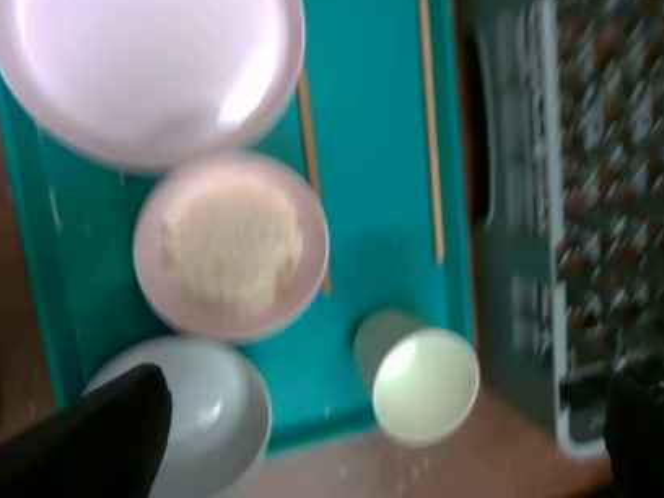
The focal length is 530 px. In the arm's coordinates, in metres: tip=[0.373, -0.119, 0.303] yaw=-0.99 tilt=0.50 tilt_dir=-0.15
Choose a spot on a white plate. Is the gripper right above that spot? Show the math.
White plate: at (140, 2)
Spot straight below the gripper: (248, 220)
Error right in the image ≈ -0.065 m
Error up in the image ≈ 0.140 m
Image right, in the arm's axes = (cos(yaw), sin(yaw)) = (cos(-0.99), sin(-0.99)) = (0.549, -0.836)
Image up, in the arm's axes = (-sin(yaw), cos(yaw)) = (0.836, 0.549)
Move = error right * image right + error up * image up = -0.065 * (0.549, -0.836) + 0.140 * (0.836, 0.549) = (0.081, 0.131) m
New position = tip + move = (0.373, -0.119) + (0.081, 0.131) = (0.454, 0.012) m
Distance to move = sqrt(0.081^2 + 0.131^2) = 0.154 m
Lined up (within 0.02 m)? 0.154 >= 0.02, so no
